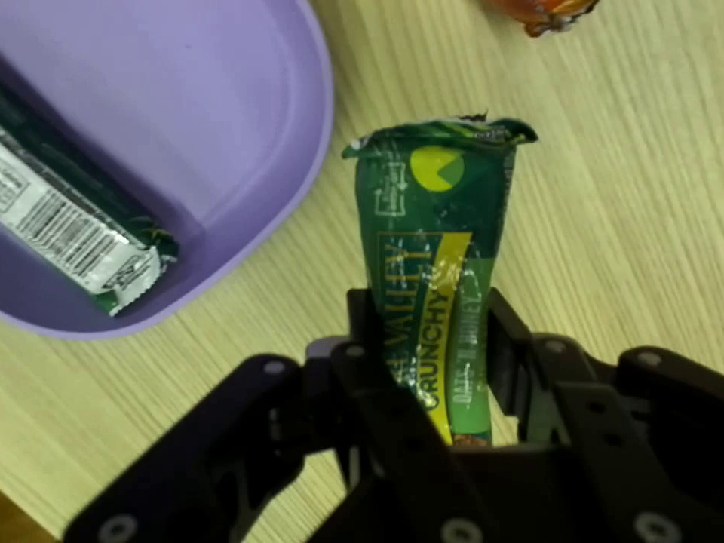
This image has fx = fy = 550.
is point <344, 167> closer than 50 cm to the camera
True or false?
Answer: true
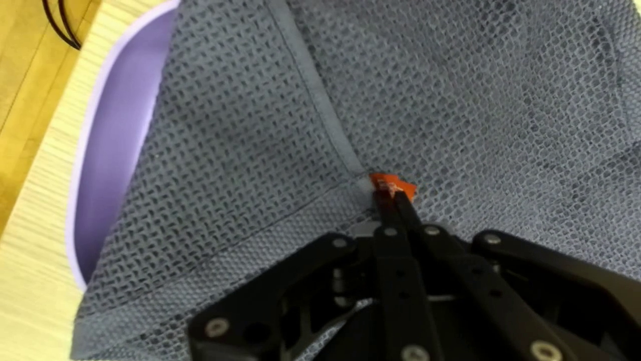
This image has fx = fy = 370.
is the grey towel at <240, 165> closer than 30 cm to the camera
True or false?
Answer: true
